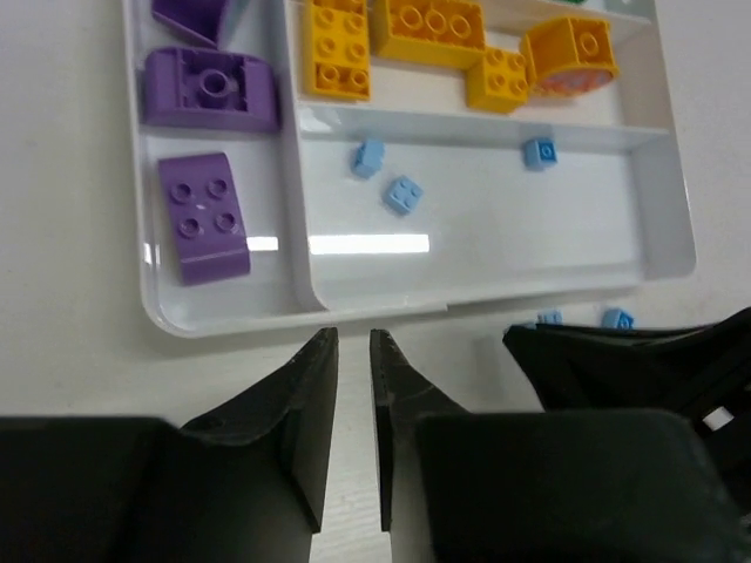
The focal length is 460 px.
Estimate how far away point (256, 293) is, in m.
0.231
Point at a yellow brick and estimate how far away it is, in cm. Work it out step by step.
Location: (428, 32)
Endpoints: (373, 34), (484, 34)
Apparent size = 484 − 373 = 111 px
Actual size ≈ 6.6 cm
Depth = focal length × actual size / apparent size = 460 × 6.6 / 111 = 27.4 cm
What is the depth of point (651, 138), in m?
0.316
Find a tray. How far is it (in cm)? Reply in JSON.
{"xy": [496, 231], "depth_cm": 28.6}
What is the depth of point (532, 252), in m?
0.294
